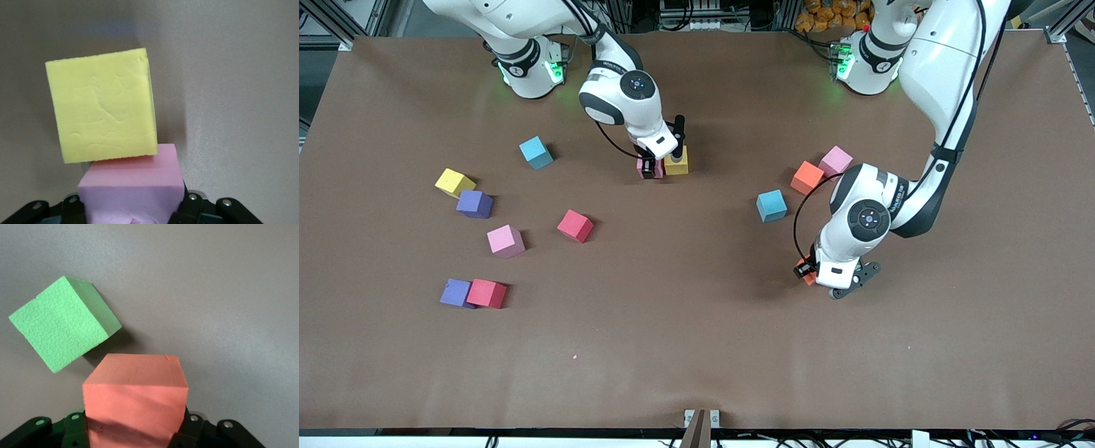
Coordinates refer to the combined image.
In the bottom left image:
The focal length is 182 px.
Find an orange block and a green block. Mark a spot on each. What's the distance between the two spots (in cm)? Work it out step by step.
Orange block: at (135, 406), depth ≈ 10.9 cm
Green block: at (63, 329), depth ≈ 14.9 cm
Offset in the image plane ≈ 8.0 cm
Depth offset = 14.9 − 10.9 = 4.0 cm
Distance = √(offset in the image plane² + depth offset²) = √(8.0² + 4.0²) = 8.9 cm
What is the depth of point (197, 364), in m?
0.215
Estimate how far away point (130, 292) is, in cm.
20.1
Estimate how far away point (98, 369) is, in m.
0.123
